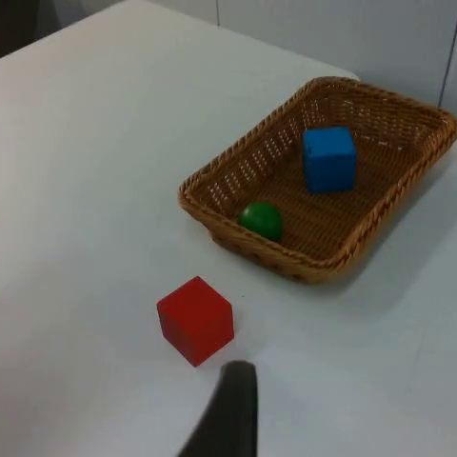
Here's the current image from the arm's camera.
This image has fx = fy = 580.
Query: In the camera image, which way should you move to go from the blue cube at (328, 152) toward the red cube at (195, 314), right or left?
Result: left
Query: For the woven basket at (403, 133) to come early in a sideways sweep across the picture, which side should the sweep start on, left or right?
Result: right
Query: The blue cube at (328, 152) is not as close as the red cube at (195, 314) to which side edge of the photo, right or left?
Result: left
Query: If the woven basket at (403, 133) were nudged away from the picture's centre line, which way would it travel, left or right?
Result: right
